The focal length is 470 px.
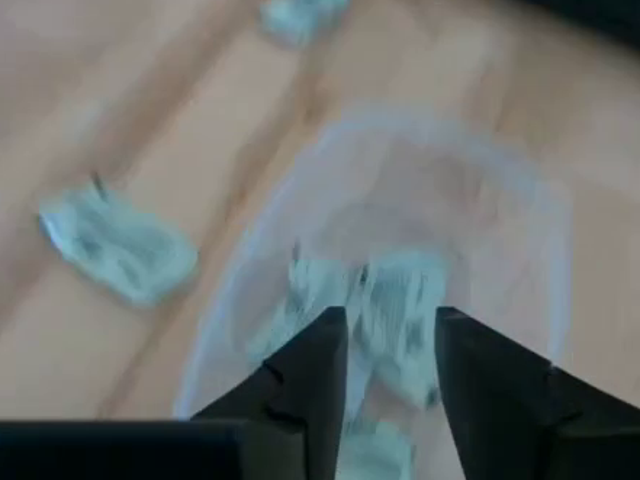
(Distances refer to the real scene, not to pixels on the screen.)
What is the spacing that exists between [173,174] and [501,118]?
0.552 ft

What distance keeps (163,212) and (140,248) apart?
0.064 ft

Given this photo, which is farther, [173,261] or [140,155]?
[140,155]

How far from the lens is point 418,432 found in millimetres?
164

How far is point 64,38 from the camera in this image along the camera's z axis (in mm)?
225

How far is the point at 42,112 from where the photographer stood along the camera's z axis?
204 mm

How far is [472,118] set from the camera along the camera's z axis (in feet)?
0.792

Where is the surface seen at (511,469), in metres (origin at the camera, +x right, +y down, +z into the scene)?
(0.028, 0.033, 0.066)

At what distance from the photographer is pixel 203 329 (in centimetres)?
17.1

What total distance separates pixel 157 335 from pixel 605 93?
0.276 meters

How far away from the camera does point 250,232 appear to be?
192 millimetres

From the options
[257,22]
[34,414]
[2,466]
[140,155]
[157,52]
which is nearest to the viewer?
[2,466]

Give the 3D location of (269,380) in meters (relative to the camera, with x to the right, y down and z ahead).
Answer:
(-0.007, 0.021, 0.069)

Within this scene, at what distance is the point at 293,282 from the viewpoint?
0.591 feet

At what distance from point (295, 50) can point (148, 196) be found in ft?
0.367

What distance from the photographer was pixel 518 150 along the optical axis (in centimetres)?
23.6

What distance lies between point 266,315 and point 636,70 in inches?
10.99

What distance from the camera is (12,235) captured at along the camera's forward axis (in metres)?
0.177

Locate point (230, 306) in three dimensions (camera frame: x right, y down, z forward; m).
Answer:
(-0.033, 0.025, 0.176)

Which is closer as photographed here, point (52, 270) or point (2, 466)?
point (2, 466)

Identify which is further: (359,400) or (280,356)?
(359,400)

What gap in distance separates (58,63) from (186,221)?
0.333ft

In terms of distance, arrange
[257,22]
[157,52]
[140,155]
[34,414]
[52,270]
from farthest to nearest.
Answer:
[257,22] > [157,52] > [140,155] > [52,270] > [34,414]
